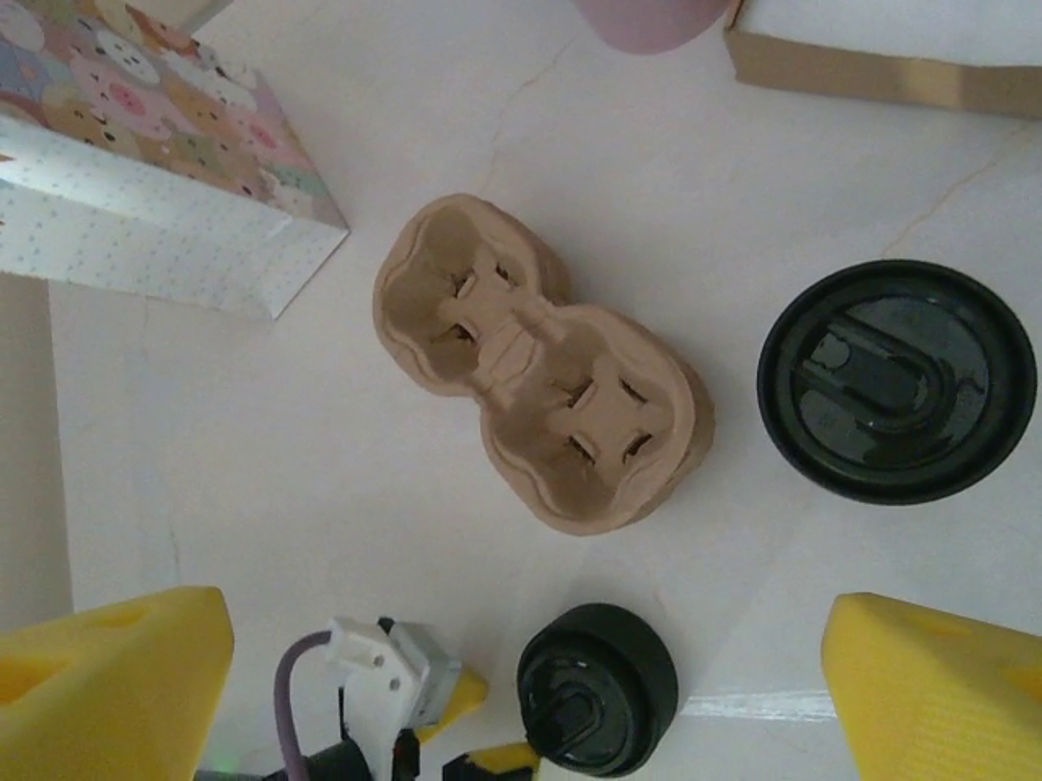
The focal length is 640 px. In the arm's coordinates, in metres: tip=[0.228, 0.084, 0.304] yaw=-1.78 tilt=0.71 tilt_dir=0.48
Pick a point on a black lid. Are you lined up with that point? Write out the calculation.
Black lid: at (896, 383)
Where the gripper would land if it went straight down: (782, 482)
Error right in the picture: about 0.053 m
Error up in the picture: about 0.045 m
Picture right, in the arm's axes = (cos(yaw), sin(yaw)) = (cos(-1.78), sin(-1.78)) = (-0.208, -0.978)
Picture up, in the arm's axes = (-sin(yaw), cos(yaw)) = (0.978, -0.208)
Move = error right * picture right + error up * picture up = 0.053 * (-0.208, -0.978) + 0.045 * (0.978, -0.208) = (0.033, -0.061) m
Goal = tip + move = (0.228, 0.084) + (0.033, -0.061) = (0.261, 0.023) m
Distance to move = sqrt(0.033^2 + (-0.061)^2) = 0.069 m
Lined up (within 0.02 m)? 0.069 >= 0.02, so no
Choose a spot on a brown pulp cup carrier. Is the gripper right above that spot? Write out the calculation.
Brown pulp cup carrier: at (595, 414)
Where the gripper would land if it went straight down: (782, 482)
Error right in the picture: about -0.095 m
Error up in the picture: about 0.037 m
Picture right, in the arm's axes = (cos(yaw), sin(yaw)) = (cos(-1.78), sin(-1.78)) = (-0.208, -0.978)
Picture up, in the arm's axes = (-sin(yaw), cos(yaw)) = (0.978, -0.208)
Move = error right * picture right + error up * picture up = -0.095 * (-0.208, -0.978) + 0.037 * (0.978, -0.208) = (0.056, 0.085) m
Goal = tip + move = (0.228, 0.084) + (0.056, 0.085) = (0.284, 0.169) m
Distance to move = sqrt(0.056^2 + 0.085^2) = 0.102 m
Lined up (within 0.02 m)? 0.102 >= 0.02, so no
